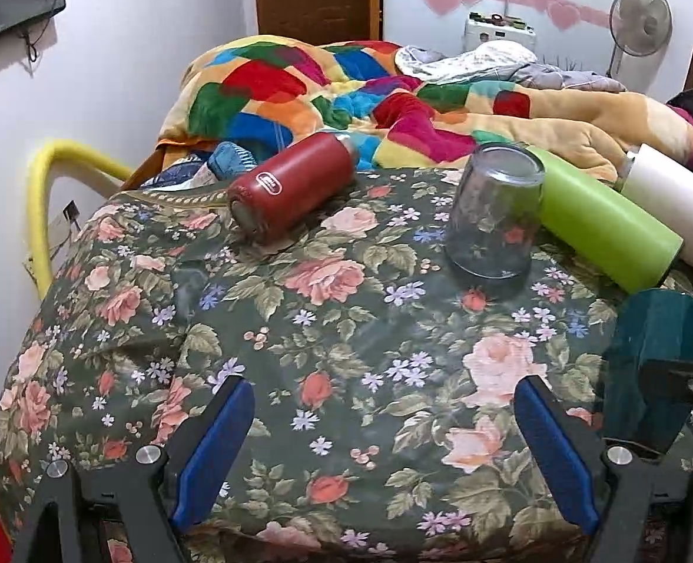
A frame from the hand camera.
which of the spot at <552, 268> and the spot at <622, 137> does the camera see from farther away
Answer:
the spot at <622, 137>
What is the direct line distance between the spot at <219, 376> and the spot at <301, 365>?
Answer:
5.6 centimeters
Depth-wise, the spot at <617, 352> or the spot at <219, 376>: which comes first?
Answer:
the spot at <617, 352>
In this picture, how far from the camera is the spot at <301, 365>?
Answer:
22.3 centimeters
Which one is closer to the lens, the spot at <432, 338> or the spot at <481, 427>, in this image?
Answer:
the spot at <481, 427>
